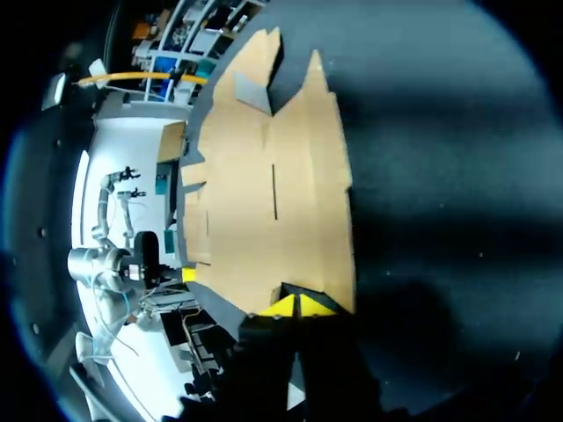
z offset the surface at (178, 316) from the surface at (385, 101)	139.6 centimeters
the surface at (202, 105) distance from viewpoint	39.5 centimeters
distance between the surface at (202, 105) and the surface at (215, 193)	36.4 centimeters
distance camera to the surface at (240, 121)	18.7 centimeters
